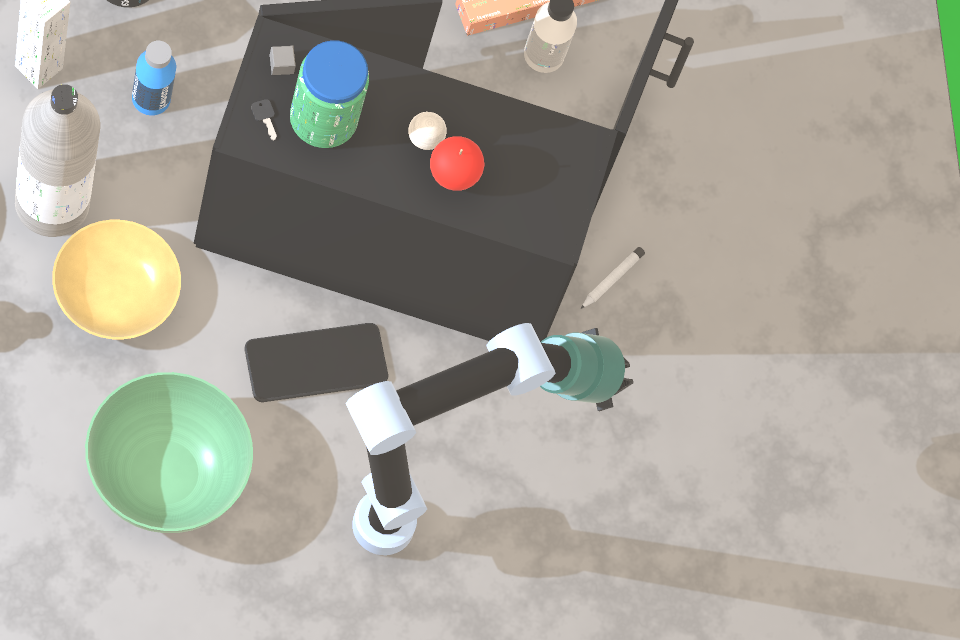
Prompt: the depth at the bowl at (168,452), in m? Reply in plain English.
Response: Maybe 5.12 m.

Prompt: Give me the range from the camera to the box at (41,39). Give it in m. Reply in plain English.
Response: Estimated at 5.14 m.

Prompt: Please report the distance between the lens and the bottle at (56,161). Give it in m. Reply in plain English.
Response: 4.99 m, roughly.

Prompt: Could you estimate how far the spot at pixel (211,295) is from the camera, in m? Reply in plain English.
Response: 5.20 m, roughly.

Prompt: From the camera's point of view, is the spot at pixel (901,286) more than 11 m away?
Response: No.

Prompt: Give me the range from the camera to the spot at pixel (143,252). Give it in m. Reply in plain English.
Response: Looks like 5.20 m.

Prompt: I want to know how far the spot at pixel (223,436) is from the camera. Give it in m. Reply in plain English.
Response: The depth is 5.11 m.

